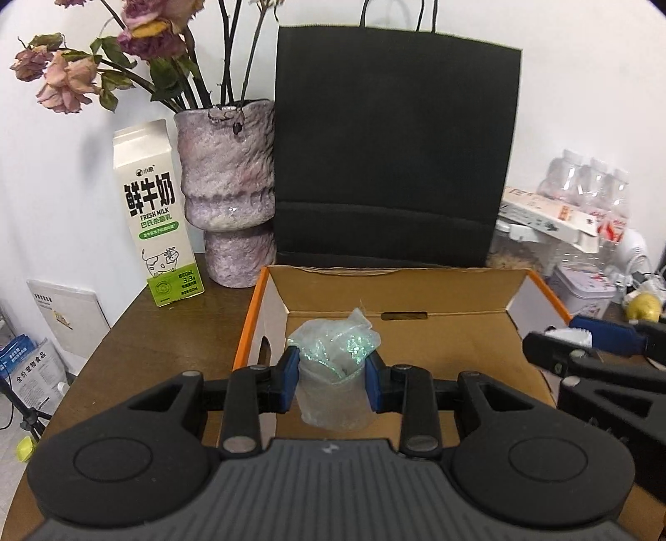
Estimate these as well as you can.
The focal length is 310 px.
Can you tell how far the spot at pixel (573, 189) is from the camera? Roughly is fine.
35cm.
Can you tell how far the spot at pixel (562, 294) is from the camera? Roughly is fine.
35cm.
Can you tell how far the spot at pixel (354, 355) is from the camera? Roughly is fine.
14cm.
Can you tell how far the spot at pixel (505, 274) is from the camera? Roughly is fine.
34cm.
Can you tell how far the spot at pixel (168, 56) is from the camera? Roughly is fine.
20cm.
Can you tell how far the spot at pixel (125, 123) is from the camera? Roughly is fine.
40cm.
